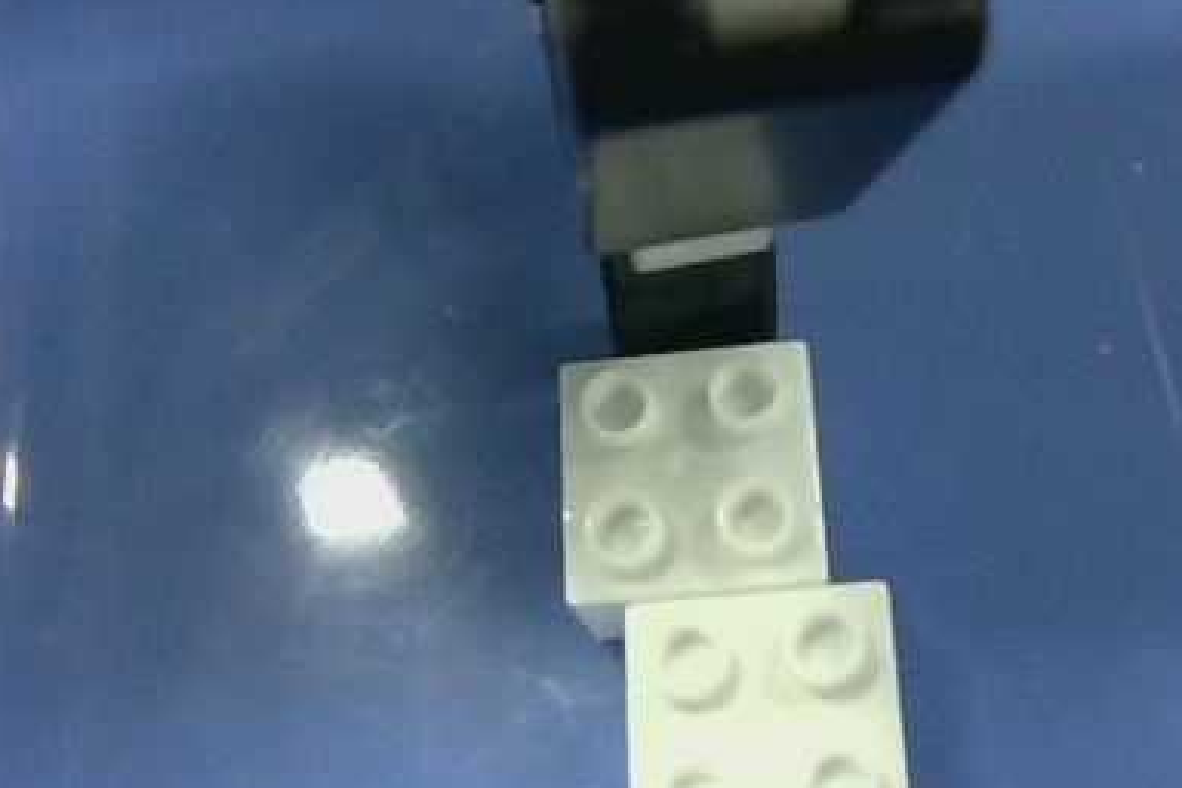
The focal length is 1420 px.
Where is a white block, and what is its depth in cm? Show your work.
Pixel: (767, 771)
Opposite edges: (630, 744), (900, 725)
Apparent size = √((900 - 630)² + (744 - 725)²) = 271 px
Physical size ≈ 3.1 cm
Distance = focal length × physical size / apparent size = 1420 × 3.1 / 271 = 16.2 cm
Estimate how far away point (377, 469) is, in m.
0.200
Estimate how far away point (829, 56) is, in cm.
9.6
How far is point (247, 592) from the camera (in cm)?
19.4
